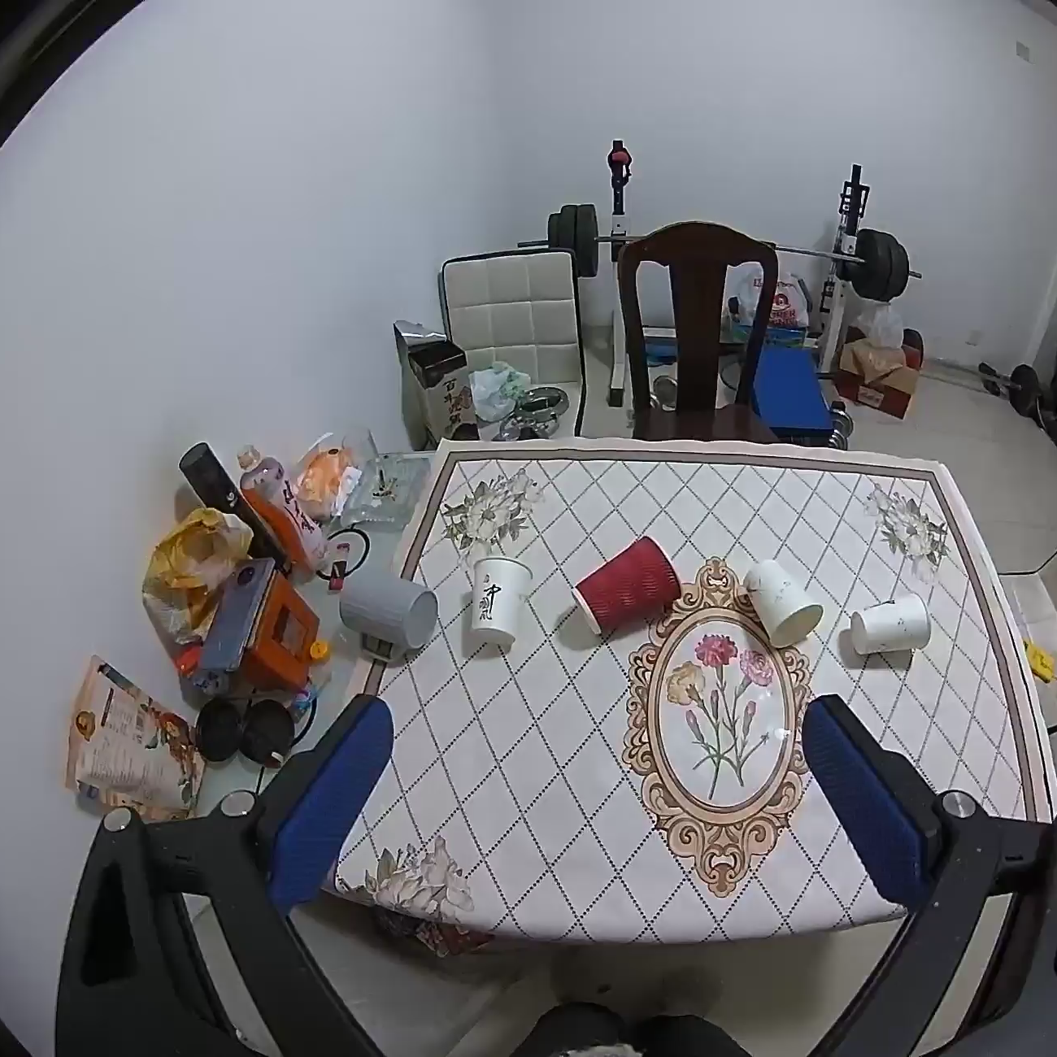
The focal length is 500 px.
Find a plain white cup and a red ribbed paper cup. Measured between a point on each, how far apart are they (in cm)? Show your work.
Plain white cup: at (782, 603), depth ≈ 52.6 cm
Red ribbed paper cup: at (637, 585), depth ≈ 55.1 cm
Gap across the image ≈ 16.2 cm
Depth gap = 55.1 - 52.6 = 2.5 cm
Distance = √(gap across the image² + depth gap²) = √(16.2² + 2.5²) = 16.4 cm
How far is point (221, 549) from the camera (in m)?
0.517
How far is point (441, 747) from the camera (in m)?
0.507
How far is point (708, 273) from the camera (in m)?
1.114
